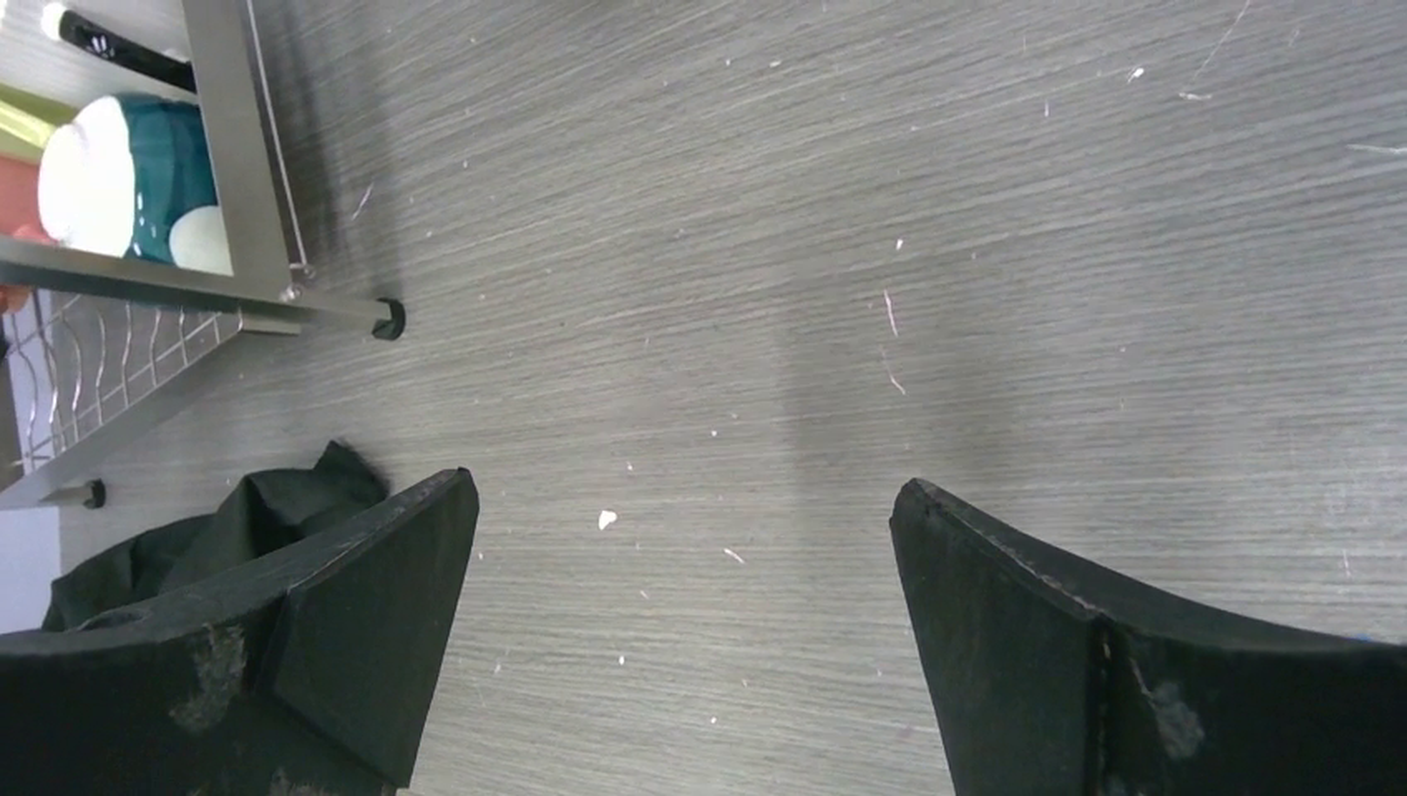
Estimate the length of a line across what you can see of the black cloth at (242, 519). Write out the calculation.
Actual size ≈ 20.3 cm
Opposite edges: (51, 598), (369, 468)
Apparent size = sqrt((369 - 51)^2 + (598 - 468)^2) = 344 px
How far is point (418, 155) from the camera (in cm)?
38.4
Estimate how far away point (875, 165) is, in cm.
26.3
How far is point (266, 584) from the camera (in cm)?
8.7
